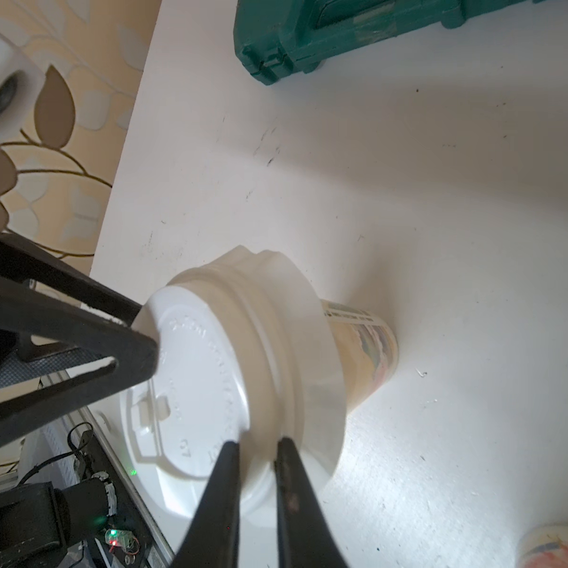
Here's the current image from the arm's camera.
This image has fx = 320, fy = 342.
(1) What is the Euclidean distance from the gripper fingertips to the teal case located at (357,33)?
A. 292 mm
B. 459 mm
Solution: A
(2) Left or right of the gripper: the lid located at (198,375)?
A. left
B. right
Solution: A
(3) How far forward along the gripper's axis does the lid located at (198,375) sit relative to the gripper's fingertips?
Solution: 24 mm
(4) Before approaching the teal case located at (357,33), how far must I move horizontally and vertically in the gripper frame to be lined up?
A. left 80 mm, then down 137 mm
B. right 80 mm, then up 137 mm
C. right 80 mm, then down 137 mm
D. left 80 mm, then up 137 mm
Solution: B
